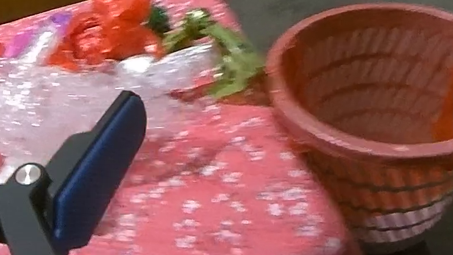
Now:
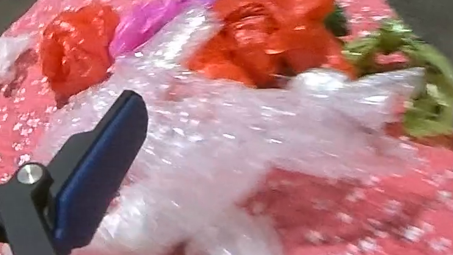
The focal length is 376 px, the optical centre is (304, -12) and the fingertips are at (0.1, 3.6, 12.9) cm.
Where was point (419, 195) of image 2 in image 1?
[216, 142]
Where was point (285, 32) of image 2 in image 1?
[108, 33]
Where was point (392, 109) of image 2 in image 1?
[189, 77]
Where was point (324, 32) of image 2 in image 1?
[144, 29]
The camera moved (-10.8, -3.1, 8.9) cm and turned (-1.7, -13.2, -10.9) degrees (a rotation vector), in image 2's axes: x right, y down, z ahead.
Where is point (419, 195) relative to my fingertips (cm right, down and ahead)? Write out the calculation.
Match in image 1: (216, 142)
Lens distortion: too large to triangulate
Estimated depth ≈ 22.3 cm
Right of the camera ≈ 8.0 cm
Down from the camera ≈ 14.4 cm
From the fingertips = (right, down, depth) − fingertips = (8.0, 14.4, 22.3) − (0.1, 3.6, 12.9) = (7.9, 10.8, 9.4) cm
Between the fingers? no
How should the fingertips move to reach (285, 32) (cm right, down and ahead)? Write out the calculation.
Match in image 1: (108, 33)
Lens distortion: too large to triangulate
Estimated depth ≈ 31.1 cm
Right of the camera = (x − centre x) × depth / focal length = (285 − 304) × 31.1 / 376 = -1.6 cm
Down from the camera = (y − centre y) × depth / focal length = (32 − (-12)) × 31.1 / 376 = 3.6 cm
From the fingertips = (right, down, depth) − fingertips = (-1.6, 3.6, 31.1) − (0.1, 3.6, 12.9) = (-1.7, 0.0, 18.2) cm
Between the fingers? no
